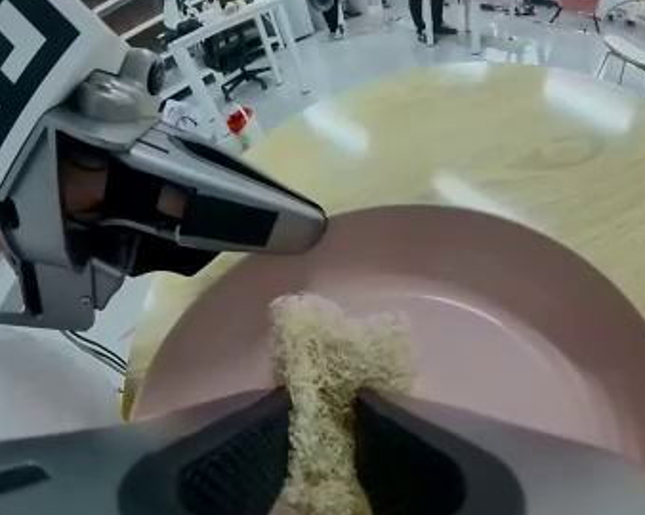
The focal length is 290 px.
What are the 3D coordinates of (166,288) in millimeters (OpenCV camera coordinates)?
(-123, 25, 211)

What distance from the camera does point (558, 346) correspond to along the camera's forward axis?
121mm

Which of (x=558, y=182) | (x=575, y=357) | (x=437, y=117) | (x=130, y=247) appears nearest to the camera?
(x=575, y=357)

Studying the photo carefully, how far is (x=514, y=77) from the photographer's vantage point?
10.37 inches

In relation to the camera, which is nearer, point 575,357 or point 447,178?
point 575,357

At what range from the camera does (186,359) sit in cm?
15.3

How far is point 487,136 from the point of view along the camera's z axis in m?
0.216

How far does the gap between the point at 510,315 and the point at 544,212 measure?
0.080m

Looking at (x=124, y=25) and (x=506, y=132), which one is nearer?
(x=506, y=132)

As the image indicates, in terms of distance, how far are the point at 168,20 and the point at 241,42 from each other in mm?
695

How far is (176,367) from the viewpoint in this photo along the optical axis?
149 mm

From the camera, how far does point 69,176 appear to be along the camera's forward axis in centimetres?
8.4

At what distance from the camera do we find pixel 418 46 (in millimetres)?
2369

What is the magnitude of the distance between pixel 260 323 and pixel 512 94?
1.069 ft

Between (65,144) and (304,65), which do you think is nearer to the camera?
(65,144)

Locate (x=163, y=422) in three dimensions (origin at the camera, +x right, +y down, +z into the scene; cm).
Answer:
(-4.5, 4.7, 6.9)

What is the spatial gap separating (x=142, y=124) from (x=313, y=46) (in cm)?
381.6

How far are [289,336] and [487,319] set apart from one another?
10.8cm

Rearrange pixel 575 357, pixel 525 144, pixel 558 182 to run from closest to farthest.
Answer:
1. pixel 575 357
2. pixel 558 182
3. pixel 525 144

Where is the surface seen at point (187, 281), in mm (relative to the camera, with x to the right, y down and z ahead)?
(-104, 19, 210)

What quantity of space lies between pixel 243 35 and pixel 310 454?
292.3 centimetres

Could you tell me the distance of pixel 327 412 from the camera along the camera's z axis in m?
0.101

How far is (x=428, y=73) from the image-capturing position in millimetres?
309
